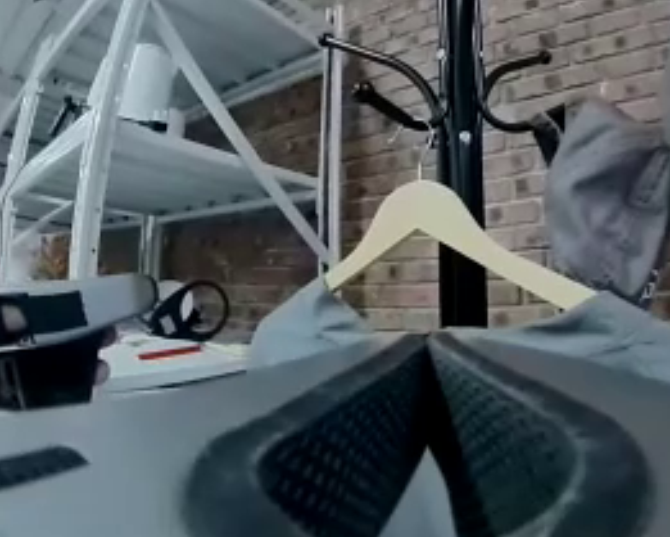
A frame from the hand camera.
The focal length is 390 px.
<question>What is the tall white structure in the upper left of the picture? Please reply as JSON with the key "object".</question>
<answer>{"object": "metal shelving unit"}</answer>
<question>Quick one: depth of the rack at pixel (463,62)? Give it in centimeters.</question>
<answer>Close to 34.0 centimetres.</answer>
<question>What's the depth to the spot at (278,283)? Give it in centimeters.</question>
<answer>About 126.8 centimetres.</answer>
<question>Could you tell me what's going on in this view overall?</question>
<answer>A gripper with dark textured pads is close to a light blue-grey garment on a wooden hanger, which hangs from a black coat stand. Behind it are a brick-patterned wall and white metal shelving on the left. Another grey item hangs on the right side of the stand.</answer>
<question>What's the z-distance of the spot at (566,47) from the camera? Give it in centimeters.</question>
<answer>Maybe 68.5 centimetres.</answer>
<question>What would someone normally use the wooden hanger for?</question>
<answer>Hanging up clothes</answer>
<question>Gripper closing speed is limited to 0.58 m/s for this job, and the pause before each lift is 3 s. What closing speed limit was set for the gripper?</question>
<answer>The gripper's closing speed is limited to 0.58 m/s.</answer>
